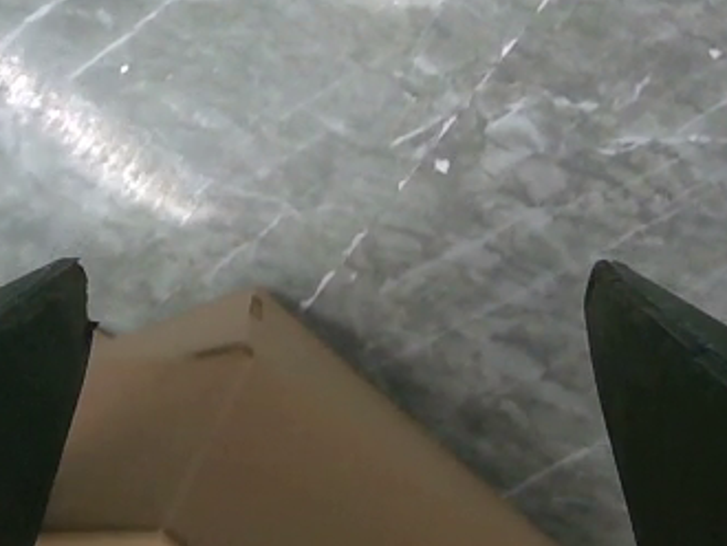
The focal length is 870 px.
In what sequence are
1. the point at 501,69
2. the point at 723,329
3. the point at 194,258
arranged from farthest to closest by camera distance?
1. the point at 194,258
2. the point at 501,69
3. the point at 723,329

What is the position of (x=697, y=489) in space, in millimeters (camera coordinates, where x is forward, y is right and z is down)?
(104, 39, 25)

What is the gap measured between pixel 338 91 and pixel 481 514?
0.585 ft

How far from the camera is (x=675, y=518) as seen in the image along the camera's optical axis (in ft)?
0.37

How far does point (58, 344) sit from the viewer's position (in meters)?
0.14

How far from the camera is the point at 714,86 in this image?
1.152ft

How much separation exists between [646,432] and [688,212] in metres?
0.26

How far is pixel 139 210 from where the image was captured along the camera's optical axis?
0.38 metres

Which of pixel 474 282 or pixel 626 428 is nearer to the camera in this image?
pixel 626 428

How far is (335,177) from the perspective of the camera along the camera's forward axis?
0.37 meters

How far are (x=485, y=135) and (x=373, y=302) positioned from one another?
0.09 m

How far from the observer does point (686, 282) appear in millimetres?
370

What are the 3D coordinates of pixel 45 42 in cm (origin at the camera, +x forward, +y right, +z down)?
(36.6, -13.8, -10.0)

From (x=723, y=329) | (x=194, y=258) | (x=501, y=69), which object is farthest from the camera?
(x=194, y=258)

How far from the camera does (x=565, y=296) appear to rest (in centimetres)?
37.4

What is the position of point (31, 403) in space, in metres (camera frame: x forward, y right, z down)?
(0.128, -0.048, 0.019)

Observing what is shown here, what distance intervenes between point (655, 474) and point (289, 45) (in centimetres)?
27.8

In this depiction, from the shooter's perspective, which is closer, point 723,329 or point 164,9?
point 723,329

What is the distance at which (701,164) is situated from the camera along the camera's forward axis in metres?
0.36

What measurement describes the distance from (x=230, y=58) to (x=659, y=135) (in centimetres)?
18.4

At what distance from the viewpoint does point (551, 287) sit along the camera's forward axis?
37.4 cm

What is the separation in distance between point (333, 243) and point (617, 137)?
128 mm
